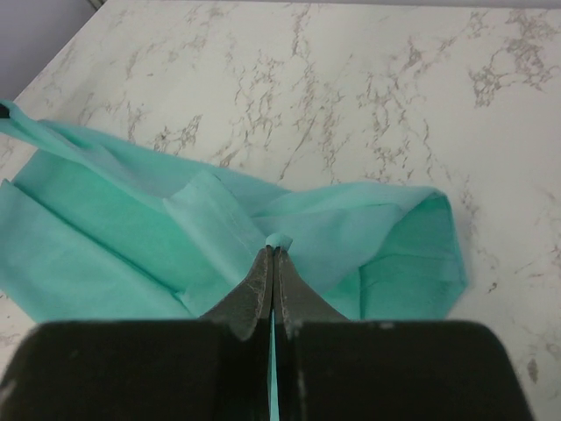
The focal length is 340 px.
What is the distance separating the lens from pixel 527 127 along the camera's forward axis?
29.3 centimetres

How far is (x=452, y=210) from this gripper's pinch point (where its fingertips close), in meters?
0.196

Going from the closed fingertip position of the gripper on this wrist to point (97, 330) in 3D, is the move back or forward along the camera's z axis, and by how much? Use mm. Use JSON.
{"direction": "back", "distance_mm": 115}

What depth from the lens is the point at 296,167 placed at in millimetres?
349

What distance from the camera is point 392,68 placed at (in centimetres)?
37.1

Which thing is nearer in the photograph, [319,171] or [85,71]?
[319,171]

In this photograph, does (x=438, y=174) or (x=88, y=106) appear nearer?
(x=438, y=174)

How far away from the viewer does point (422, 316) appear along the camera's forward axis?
0.812ft

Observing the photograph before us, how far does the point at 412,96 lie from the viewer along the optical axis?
0.346 metres

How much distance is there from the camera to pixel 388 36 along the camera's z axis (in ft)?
1.302

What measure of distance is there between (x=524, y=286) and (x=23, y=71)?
2.831 feet

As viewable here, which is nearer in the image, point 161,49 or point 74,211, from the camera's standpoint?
point 74,211

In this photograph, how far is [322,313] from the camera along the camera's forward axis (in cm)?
8.2

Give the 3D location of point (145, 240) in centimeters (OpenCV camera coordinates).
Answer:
(-14.3, 3.2, 36.8)

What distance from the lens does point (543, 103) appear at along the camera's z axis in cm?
29.8

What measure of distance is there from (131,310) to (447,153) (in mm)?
329

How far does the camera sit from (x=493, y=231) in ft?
0.860

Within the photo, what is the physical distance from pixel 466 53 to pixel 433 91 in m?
0.058

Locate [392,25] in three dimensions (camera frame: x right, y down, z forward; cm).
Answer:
(13.4, -22.0, 40.2)

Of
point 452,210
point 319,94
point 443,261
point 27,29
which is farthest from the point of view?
point 27,29

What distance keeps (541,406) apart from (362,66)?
1.122ft

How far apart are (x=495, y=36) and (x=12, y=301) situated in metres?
0.600

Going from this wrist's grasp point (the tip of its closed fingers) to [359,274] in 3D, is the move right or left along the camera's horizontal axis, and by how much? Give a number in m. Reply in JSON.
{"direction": "right", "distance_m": 0.066}

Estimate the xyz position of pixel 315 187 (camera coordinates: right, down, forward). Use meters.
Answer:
(0.035, -0.023, 0.331)

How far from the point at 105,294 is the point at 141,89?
0.309 metres

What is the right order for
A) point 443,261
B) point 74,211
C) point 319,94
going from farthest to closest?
point 74,211, point 319,94, point 443,261

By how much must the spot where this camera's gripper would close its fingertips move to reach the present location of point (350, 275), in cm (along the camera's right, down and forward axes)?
(5.8, 3.0, 12.1)
